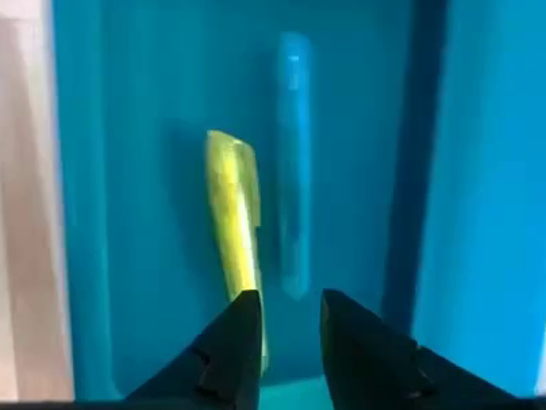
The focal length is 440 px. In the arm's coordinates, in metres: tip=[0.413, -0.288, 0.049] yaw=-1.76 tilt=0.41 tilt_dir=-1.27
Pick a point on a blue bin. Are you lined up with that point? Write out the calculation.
Blue bin: at (152, 150)
Spot straight below the gripper: (235, 266)
Gap right in the image: about -0.026 m
Gap up in the image: about 0.038 m
Image right, in the arm's axes = (cos(yaw), sin(yaw)) = (cos(-1.76), sin(-1.76)) = (-0.188, -0.982)
Image up, in the arm's axes = (-sin(yaw), cos(yaw)) = (0.982, -0.188)
Move = gap right * image right + gap up * image up = -0.026 * (-0.188, -0.982) + 0.038 * (0.982, -0.188) = (0.042, 0.018) m
New position = tip + move = (0.413, -0.288) + (0.042, 0.018) = (0.455, -0.270) m
Length of the move = sqrt(0.042^2 + 0.018^2) = 0.046 m
Lined up (within 0.02 m)? 0.046 >= 0.02, so no
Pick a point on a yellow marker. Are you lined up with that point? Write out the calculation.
Yellow marker: at (234, 211)
Spot straight below the gripper: (235, 266)
Gap right in the image: about -0.001 m
Gap up in the image: about 0.019 m
Image right, in the arm's axes = (cos(yaw), sin(yaw)) = (cos(-1.76), sin(-1.76)) = (-0.188, -0.982)
Image up, in the arm's axes = (-sin(yaw), cos(yaw)) = (0.982, -0.188)
Move = gap right * image right + gap up * image up = -0.001 * (-0.188, -0.982) + 0.019 * (0.982, -0.188) = (0.019, -0.003) m
New position = tip + move = (0.413, -0.288) + (0.019, -0.003) = (0.432, -0.291) m
Length of the move = sqrt(0.019^2 + (-0.003)^2) = 0.019 m
Lined up (within 0.02 m)? 0.019 < 0.02, so yes
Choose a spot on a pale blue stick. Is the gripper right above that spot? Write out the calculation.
Pale blue stick: at (292, 165)
Spot straight below the gripper: (235, 266)
Gap right in the image: about 0.024 m
Gap up in the image: about 0.033 m
Image right, in the arm's axes = (cos(yaw), sin(yaw)) = (cos(-1.76), sin(-1.76)) = (-0.188, -0.982)
Image up, in the arm's axes = (-sin(yaw), cos(yaw)) = (0.982, -0.188)
Move = gap right * image right + gap up * image up = 0.024 * (-0.188, -0.982) + 0.033 * (0.982, -0.188) = (0.028, -0.030) m
New position = tip + move = (0.413, -0.288) + (0.028, -0.030) = (0.441, -0.318) m
Length of the move = sqrt(0.028^2 + (-0.030)^2) = 0.041 m
Lined up (within 0.02 m)? 0.041 >= 0.02, so no
